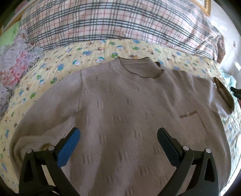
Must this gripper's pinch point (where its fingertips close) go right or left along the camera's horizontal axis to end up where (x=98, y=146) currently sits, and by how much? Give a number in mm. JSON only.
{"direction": "left", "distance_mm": 35}

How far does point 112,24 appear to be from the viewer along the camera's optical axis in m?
0.286

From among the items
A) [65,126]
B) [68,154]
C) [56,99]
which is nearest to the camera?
[68,154]

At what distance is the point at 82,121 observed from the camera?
0.535ft

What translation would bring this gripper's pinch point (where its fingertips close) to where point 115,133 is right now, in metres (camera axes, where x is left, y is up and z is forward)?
(0.005, -0.024, 0.030)

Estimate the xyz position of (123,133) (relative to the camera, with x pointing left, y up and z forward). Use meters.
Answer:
(-0.009, -0.059, 0.161)

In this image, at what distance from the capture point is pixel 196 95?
0.226 m

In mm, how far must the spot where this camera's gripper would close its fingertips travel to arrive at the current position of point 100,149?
58

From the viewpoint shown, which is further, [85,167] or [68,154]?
[85,167]

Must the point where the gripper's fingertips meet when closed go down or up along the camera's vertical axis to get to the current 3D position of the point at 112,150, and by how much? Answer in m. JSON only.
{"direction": "down", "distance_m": 0.049}

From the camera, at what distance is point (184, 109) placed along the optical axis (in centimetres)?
20.8

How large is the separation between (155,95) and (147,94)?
0.86 inches

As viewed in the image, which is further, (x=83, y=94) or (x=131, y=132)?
(x=83, y=94)

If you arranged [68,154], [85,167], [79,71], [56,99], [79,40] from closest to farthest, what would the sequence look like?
1. [68,154]
2. [85,167]
3. [56,99]
4. [79,71]
5. [79,40]

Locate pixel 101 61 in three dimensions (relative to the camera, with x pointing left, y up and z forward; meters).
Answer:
(0.053, 0.123, 0.269)

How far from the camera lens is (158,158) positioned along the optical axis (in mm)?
136

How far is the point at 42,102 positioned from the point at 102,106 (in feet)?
0.467

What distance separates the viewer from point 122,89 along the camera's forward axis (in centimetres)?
21.7

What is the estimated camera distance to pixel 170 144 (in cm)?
7.2

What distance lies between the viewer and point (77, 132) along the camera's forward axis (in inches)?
3.82

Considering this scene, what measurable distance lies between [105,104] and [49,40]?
435 mm

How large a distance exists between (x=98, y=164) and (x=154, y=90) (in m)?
0.210

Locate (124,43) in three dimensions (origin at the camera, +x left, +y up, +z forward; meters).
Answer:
(-0.021, 0.229, 0.317)

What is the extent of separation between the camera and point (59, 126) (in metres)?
0.144

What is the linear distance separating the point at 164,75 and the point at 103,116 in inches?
7.91

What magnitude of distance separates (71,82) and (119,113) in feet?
0.459

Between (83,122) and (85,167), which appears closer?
(85,167)
